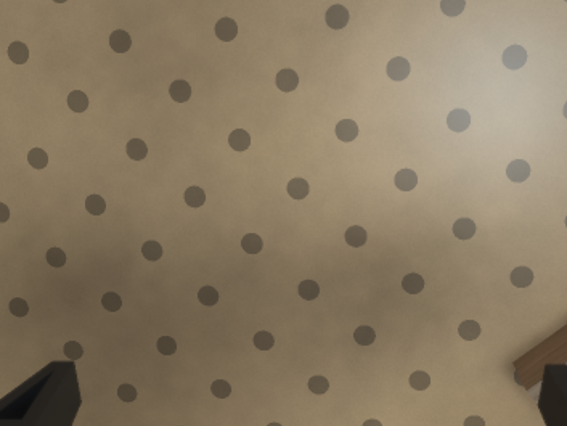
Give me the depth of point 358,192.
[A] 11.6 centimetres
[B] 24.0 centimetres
[B]
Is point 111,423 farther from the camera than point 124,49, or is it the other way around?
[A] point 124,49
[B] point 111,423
[B]
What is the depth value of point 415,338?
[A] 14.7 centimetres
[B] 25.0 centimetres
[B]
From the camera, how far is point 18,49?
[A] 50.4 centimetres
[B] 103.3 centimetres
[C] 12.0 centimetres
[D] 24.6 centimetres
[D]
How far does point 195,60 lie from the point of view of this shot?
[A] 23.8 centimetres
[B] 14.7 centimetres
[A]
